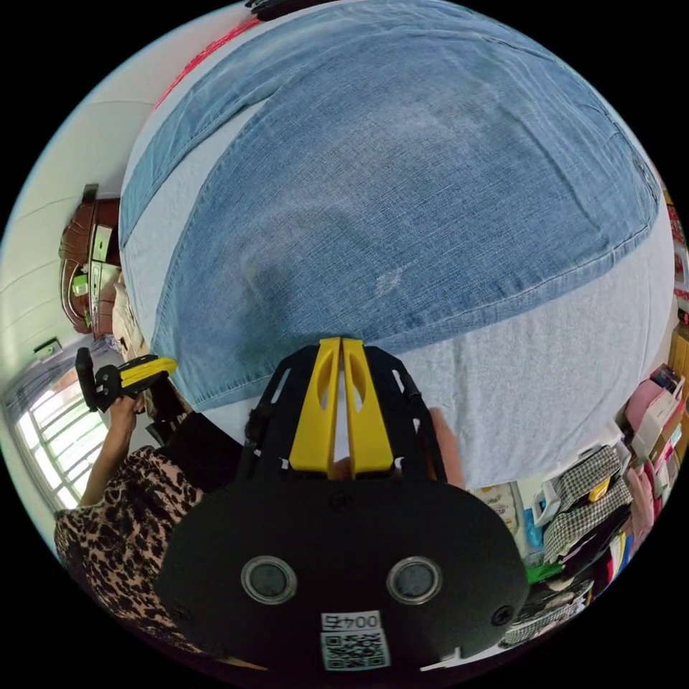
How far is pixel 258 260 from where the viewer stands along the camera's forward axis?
19.8 cm

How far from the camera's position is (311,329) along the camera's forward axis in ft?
0.678

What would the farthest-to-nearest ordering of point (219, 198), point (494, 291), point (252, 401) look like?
point (252, 401) → point (219, 198) → point (494, 291)

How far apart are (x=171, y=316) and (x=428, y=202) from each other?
1.397 ft

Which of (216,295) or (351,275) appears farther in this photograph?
(216,295)

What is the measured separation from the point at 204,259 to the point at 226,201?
0.280 ft

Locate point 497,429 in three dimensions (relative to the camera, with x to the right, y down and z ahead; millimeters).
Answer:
(179, 92, 179)

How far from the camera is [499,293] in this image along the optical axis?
0.131 meters

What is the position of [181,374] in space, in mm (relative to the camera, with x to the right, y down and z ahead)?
(-348, 54, 355)

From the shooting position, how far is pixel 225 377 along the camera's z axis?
0.293m

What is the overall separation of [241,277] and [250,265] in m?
0.021

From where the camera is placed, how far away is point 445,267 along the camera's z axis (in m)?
0.144

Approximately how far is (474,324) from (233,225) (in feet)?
0.897

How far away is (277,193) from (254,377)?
0.228 metres

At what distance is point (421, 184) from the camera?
123 millimetres

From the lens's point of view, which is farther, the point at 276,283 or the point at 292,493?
the point at 276,283

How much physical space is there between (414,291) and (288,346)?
147 millimetres

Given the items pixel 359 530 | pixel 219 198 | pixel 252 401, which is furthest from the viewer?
pixel 252 401

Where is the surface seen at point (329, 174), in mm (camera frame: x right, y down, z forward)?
(-10, -156, 140)

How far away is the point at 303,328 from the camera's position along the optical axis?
0.210 meters

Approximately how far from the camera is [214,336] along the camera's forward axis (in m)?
0.268

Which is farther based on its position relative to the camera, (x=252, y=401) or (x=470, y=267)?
(x=252, y=401)

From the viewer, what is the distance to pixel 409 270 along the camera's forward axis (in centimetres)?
15.6
